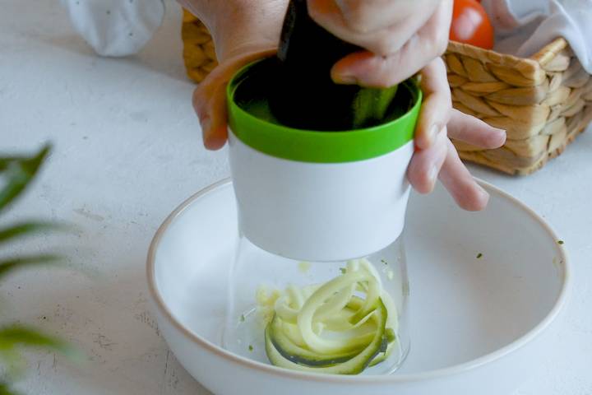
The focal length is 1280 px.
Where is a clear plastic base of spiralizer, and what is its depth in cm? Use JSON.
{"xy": [320, 311], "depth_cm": 61.5}
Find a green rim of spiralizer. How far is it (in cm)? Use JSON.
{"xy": [319, 140], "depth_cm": 52.6}
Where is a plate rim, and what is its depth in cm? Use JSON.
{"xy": [357, 378], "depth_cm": 53.7}
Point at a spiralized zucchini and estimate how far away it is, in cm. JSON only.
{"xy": [334, 323], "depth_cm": 61.9}
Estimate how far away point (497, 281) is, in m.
0.672
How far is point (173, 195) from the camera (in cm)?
77.5
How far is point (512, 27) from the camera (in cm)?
86.4
